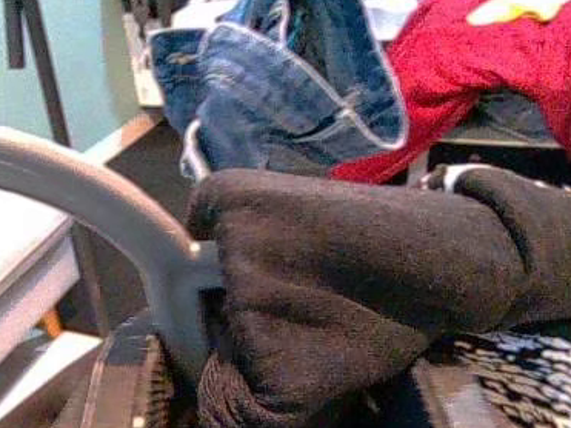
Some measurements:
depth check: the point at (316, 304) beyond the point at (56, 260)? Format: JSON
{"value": false}
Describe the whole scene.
Several pieces of clothing are draped in a cluttered indoor space, with a dark one in front and blue denim and red fabric behind it. A curved grey bar runs in from the left beside the dark cloth. A pale blue-green wall is visible at the upper left.
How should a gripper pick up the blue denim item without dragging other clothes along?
Pinch a loose fold of the denim and lift it slowly, checking that no neighbouring cloth comes with it.
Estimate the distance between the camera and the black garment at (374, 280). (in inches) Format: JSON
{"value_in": 3.1}
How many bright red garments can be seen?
One bright red garment can be seen.
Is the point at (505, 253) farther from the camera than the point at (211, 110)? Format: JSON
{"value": false}
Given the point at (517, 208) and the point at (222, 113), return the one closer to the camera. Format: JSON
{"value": "point at (517, 208)"}
